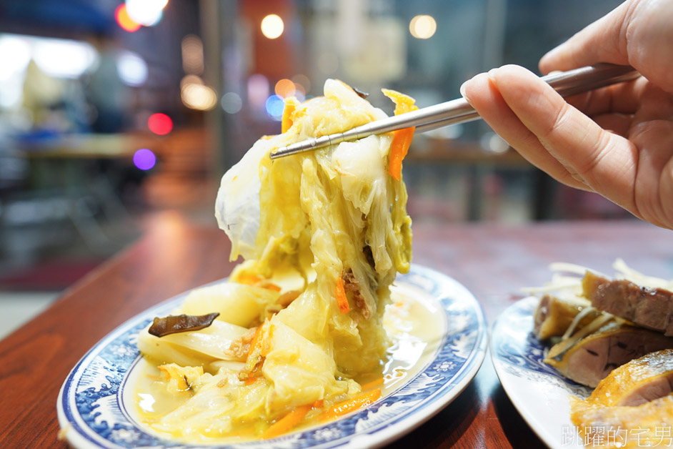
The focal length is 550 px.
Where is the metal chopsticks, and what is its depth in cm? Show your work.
Location: (465, 111)
Opposite edges: (271, 154), (636, 71)
Size in the image = √((636 − 271)² + (154 − 71)²) = 374 px
Real size ≈ 16.8 cm
Distance = focal length × real size ÷ size in the image = 550 × 16.8 ÷ 374 = 24.7 cm
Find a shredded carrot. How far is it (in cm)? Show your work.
Location: (400, 134)
Opposite edges: (397, 180), (401, 94)
Size in the image = √((401 − 397)² + (180 − 94)²) = 86 px
Real size ≈ 3.9 cm
Distance = focal length × real size ÷ size in the image = 550 × 3.9 ÷ 86 = 24.9 cm
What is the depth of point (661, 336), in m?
0.241
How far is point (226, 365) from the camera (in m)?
0.246
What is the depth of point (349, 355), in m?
0.251
